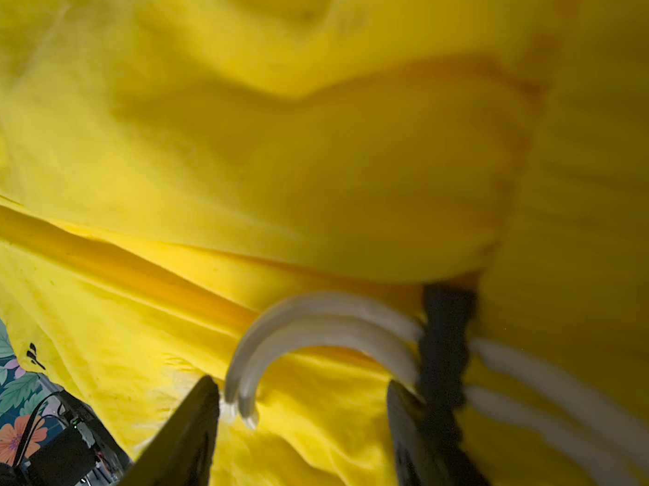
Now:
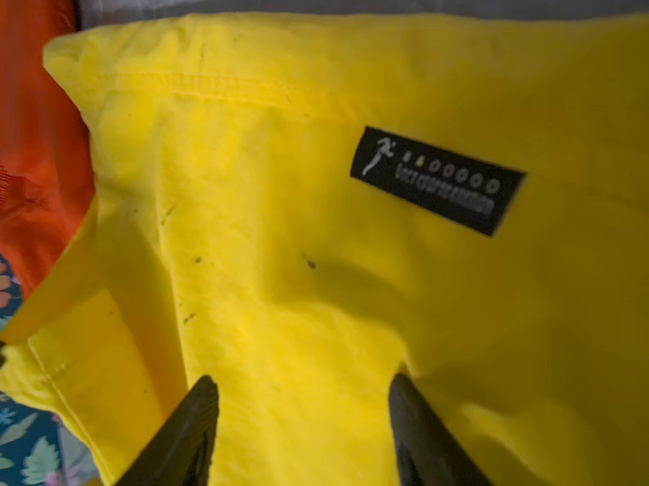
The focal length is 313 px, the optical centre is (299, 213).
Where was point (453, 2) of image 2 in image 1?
out of view
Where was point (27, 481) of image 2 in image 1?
out of view
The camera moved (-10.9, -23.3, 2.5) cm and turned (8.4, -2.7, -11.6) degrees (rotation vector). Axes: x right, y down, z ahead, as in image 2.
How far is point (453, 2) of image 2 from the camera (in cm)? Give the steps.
In image 1: out of view, so can't triangulate
Depth by eye ≈ 7.8 cm
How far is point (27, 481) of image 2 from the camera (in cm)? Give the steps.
In image 1: out of view, so can't triangulate
Depth by eye ≈ 55.4 cm
